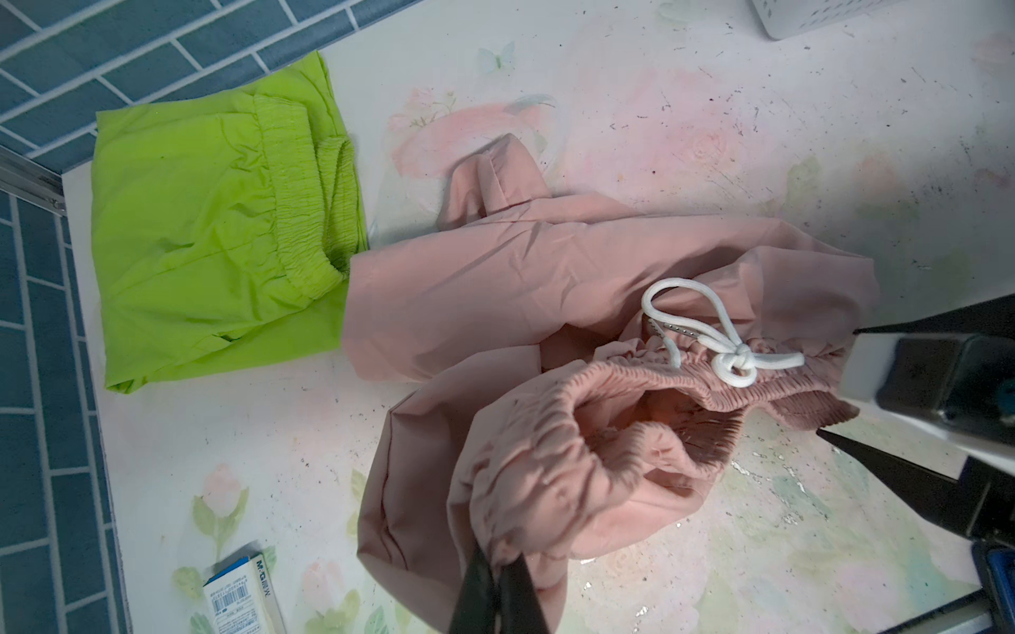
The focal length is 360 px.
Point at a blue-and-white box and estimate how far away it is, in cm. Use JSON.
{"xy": [242, 598], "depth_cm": 30.6}
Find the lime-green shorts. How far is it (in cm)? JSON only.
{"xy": [209, 235], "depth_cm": 33.0}
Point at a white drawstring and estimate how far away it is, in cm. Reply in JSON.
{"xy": [725, 357], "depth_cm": 19.3}
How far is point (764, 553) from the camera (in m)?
0.291
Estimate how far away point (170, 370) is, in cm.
34.8
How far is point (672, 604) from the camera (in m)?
0.290
